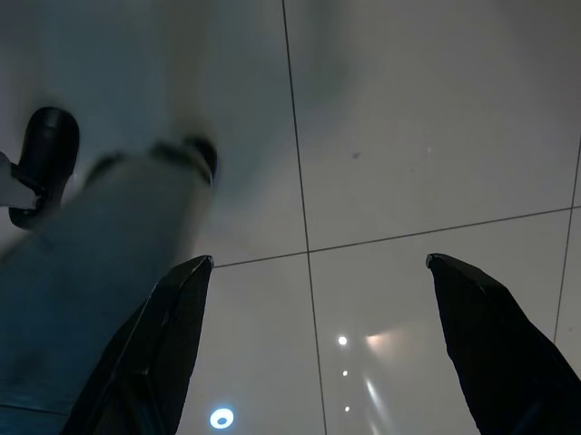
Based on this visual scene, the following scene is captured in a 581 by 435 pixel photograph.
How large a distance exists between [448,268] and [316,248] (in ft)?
2.31

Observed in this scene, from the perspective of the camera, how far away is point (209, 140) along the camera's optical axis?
0.69 metres

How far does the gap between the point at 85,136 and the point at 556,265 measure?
1.09 meters

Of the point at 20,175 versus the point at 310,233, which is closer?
the point at 20,175

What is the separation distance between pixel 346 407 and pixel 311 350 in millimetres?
203

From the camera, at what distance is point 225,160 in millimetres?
703

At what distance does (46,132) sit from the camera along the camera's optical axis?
631 mm

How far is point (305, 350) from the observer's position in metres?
0.92

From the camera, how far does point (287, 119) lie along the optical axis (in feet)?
2.30

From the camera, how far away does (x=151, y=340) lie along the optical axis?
0.07 m

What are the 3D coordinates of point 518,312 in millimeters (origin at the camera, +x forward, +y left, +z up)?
(80, -50, -22)

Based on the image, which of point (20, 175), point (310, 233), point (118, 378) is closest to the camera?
point (118, 378)

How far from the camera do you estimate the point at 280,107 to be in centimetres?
69.2

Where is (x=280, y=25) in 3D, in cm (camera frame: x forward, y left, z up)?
(66.2, 1.9, 33.5)

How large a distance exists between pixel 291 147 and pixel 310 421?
73.7 centimetres

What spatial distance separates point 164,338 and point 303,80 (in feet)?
2.20

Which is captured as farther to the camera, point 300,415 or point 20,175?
point 300,415

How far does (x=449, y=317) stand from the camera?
0.335ft

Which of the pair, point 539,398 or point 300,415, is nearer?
point 539,398

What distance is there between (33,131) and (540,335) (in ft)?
2.46

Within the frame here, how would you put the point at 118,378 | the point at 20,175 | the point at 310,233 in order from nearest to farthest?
the point at 118,378, the point at 20,175, the point at 310,233

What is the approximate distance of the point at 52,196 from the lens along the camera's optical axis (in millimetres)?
630

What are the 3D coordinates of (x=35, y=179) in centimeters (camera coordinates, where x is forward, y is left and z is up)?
(60.2, 41.8, 5.2)
